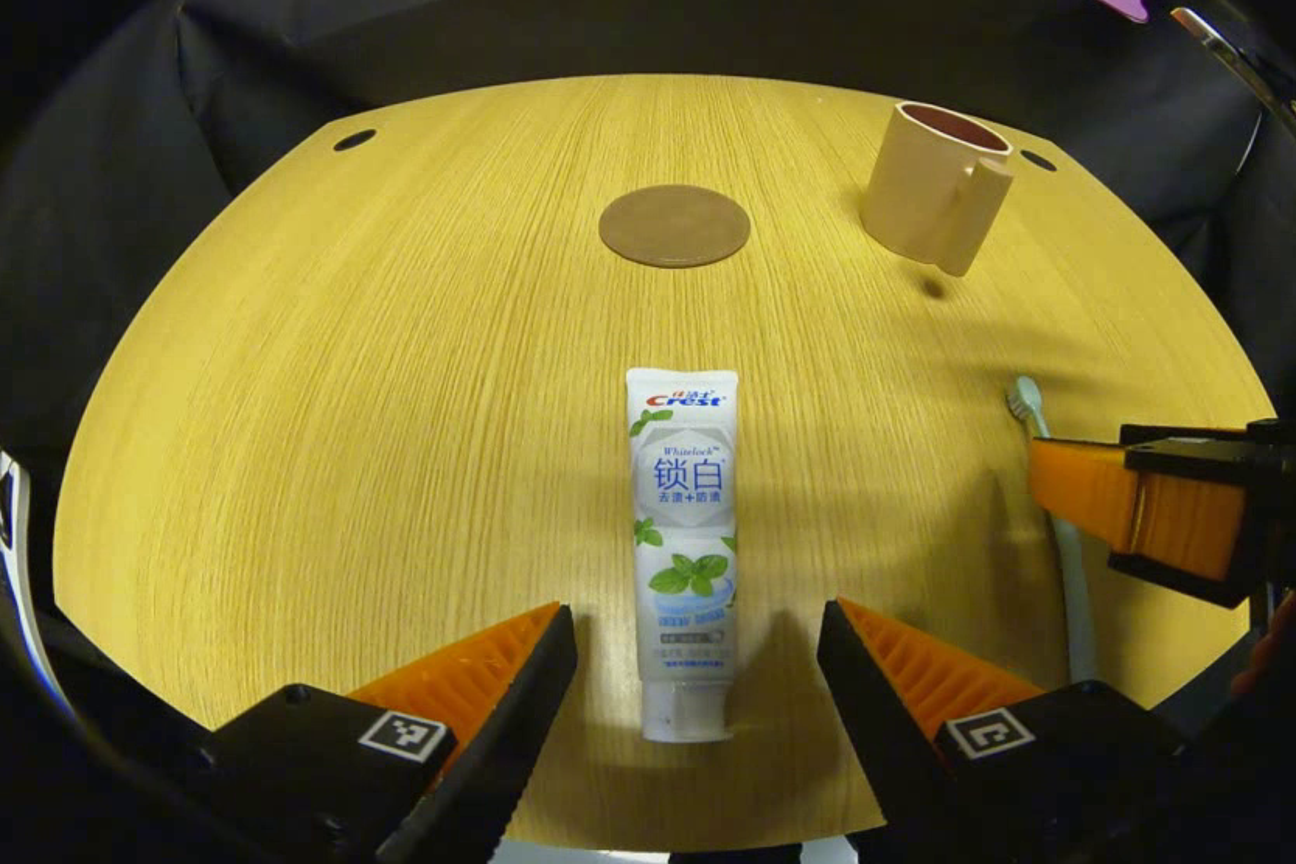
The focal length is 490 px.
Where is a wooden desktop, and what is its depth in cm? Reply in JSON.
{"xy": [367, 361], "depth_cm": 19.2}
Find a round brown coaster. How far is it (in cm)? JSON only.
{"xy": [675, 226], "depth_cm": 25.5}
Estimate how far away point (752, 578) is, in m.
0.156
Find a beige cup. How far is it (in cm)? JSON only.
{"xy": [936, 202], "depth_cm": 22.0}
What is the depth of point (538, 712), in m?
0.095
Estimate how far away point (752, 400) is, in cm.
19.5
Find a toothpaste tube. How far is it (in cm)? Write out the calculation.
Pixel: (682, 547)
Edges: (634, 555), (735, 555)
Size in the image = 735 − 634 = 101 px
True size ≈ 3.0 cm
Depth = focal length × true size / size in the image = 490 × 3.0 / 101 = 14.6 cm
